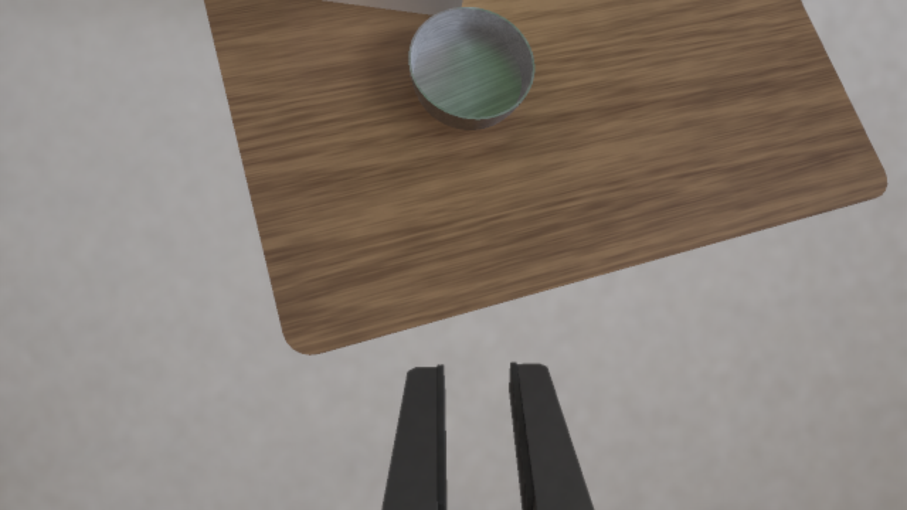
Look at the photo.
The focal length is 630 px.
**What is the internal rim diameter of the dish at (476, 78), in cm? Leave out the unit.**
5.4

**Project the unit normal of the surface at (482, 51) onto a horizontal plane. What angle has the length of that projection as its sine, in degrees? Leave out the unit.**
0

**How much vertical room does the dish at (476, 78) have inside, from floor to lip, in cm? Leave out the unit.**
1.3

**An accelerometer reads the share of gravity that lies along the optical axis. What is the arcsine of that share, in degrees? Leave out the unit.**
73

